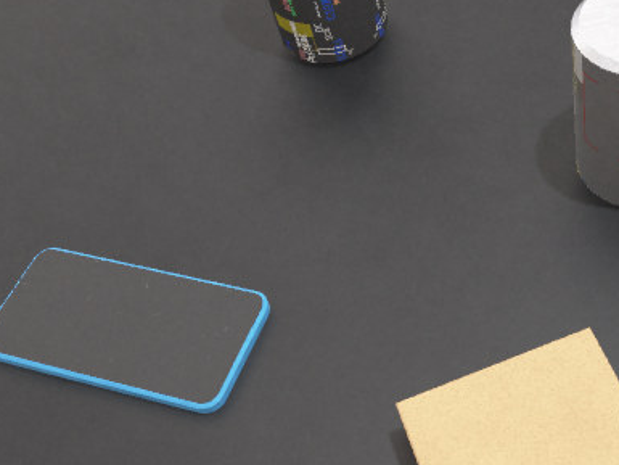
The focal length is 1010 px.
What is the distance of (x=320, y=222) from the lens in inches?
23.35

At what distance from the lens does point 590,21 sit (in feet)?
1.599

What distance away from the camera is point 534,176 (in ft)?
1.893

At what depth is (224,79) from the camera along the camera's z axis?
2.255 feet

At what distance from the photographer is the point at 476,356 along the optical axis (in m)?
0.515
